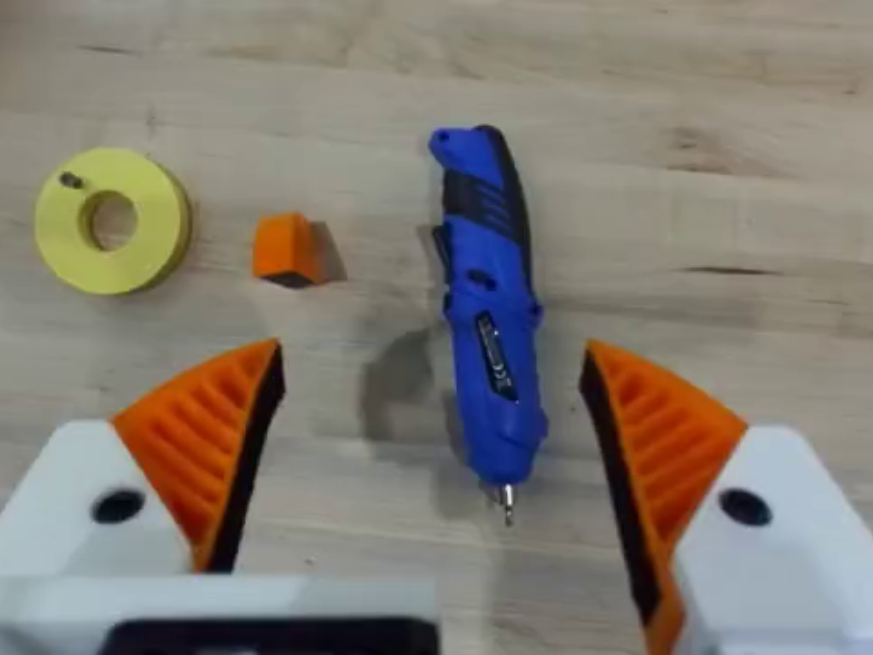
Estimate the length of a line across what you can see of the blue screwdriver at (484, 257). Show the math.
Actual size ≈ 20.3 cm
Endpoints: (466, 129), (517, 484)
Apparent size = sqrt((517 - 466)^2 + (484 - 129)^2) = 359 px
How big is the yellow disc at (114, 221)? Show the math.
Actual size ≈ 9.4 cm
Endpoints: (35, 221), (190, 221)
Apparent size = 190 - 35 = 155 px
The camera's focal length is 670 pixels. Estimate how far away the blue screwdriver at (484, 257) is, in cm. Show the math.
Depth = focal length * actual size / apparent size = 670 * 20.3 / 359 = 37.9 cm
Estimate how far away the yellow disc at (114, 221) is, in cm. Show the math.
Depth = focal length * actual size / apparent size = 670 * 9.4 / 155 = 40.6 cm
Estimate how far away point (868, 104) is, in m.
0.409
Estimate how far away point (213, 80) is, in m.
0.420
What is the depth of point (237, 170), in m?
0.418
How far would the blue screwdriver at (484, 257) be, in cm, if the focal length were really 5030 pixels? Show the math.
Depth = focal length * actual size / apparent size = 5030 * 20.3 / 359 = 284.4 cm
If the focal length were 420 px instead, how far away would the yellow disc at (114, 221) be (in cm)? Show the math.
Depth = focal length * actual size / apparent size = 420 * 9.4 / 155 = 25.5 cm
